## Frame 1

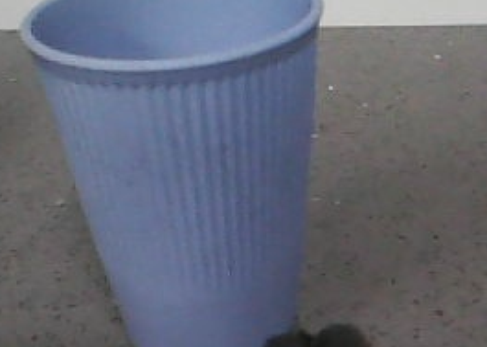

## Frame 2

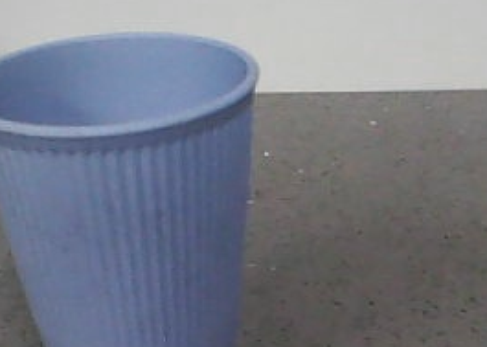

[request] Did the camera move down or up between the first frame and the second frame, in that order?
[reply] up
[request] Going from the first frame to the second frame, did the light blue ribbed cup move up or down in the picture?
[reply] down
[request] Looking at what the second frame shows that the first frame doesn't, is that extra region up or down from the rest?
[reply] up
